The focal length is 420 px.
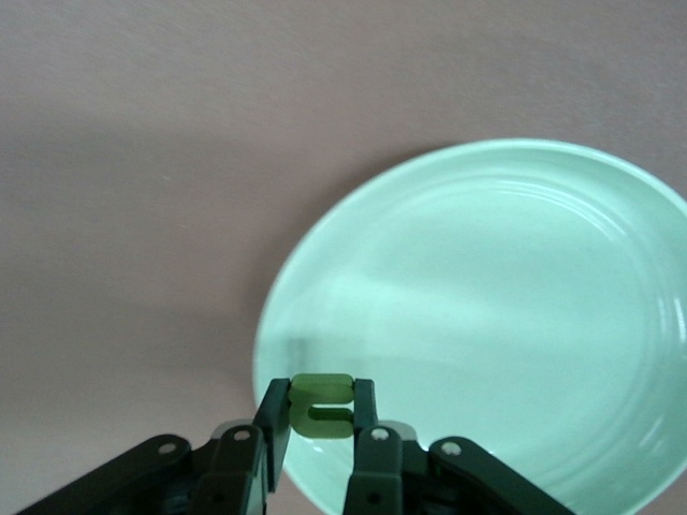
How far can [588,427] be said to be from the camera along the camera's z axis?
0.20 m

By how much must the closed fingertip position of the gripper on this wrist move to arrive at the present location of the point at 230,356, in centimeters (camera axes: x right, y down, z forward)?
(-4.6, -1.6, 3.7)

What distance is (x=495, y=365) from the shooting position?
195 mm

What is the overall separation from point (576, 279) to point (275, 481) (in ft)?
0.48

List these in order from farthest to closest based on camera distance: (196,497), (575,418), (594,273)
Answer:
1. (575,418)
2. (594,273)
3. (196,497)

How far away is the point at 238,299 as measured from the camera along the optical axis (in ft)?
0.63

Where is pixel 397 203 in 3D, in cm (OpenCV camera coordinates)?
(2.0, -2.4, 16.7)

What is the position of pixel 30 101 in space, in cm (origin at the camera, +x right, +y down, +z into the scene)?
(-12.9, -6.5, 16.8)

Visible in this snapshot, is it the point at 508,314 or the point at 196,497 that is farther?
the point at 508,314

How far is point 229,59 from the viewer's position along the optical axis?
162 mm

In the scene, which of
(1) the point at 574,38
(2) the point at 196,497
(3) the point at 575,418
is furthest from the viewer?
(3) the point at 575,418

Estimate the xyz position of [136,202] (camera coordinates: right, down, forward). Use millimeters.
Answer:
(-91, -26, 179)

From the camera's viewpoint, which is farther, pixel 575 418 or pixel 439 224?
pixel 575 418

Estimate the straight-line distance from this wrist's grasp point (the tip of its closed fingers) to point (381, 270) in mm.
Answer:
66

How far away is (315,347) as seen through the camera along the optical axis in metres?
0.19

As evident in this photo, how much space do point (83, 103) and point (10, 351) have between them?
5.02 inches

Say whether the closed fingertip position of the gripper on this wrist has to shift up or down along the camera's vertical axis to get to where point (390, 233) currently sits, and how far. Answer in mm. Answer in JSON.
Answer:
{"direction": "up", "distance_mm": 74}

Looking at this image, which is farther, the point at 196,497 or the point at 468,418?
the point at 468,418

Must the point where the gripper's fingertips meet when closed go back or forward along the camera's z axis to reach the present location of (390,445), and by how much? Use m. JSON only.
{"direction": "back", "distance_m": 0.050}

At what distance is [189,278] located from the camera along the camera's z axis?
0.622ft

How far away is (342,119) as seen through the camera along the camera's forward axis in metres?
0.17

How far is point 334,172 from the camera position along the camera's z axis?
17.5 cm

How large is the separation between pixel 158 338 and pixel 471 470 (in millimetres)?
156

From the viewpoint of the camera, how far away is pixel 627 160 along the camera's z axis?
171 mm

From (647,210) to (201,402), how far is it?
0.708 feet

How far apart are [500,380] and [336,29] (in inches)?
6.68

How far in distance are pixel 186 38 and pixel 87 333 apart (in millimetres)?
142
